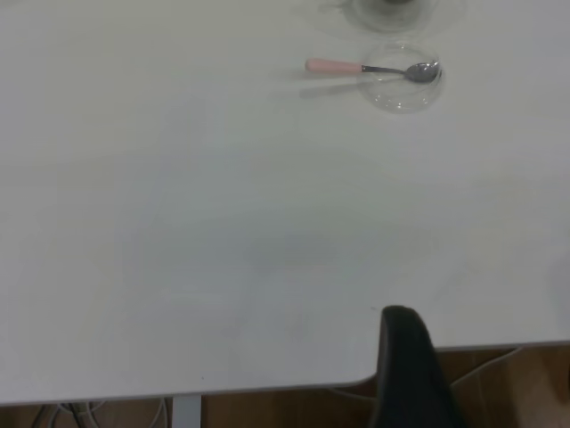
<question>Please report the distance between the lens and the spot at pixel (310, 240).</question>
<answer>About 0.497 meters</answer>
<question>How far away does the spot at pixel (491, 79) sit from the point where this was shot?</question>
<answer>About 0.571 meters</answer>
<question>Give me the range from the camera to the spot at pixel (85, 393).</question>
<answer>About 0.442 meters</answer>
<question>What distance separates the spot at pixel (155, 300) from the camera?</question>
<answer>About 0.473 meters</answer>
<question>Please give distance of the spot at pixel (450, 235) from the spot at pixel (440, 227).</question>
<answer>About 0.011 meters</answer>
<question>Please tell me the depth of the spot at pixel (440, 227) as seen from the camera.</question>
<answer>About 0.502 meters</answer>
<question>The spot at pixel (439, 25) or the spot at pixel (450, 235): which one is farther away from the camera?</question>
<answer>The spot at pixel (439, 25)</answer>
